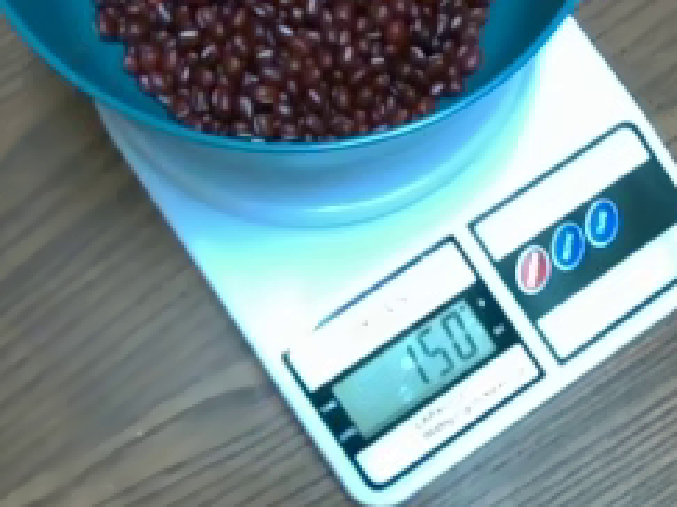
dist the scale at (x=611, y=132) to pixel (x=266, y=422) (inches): 6
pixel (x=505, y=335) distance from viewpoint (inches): 11
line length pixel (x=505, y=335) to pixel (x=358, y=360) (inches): 2
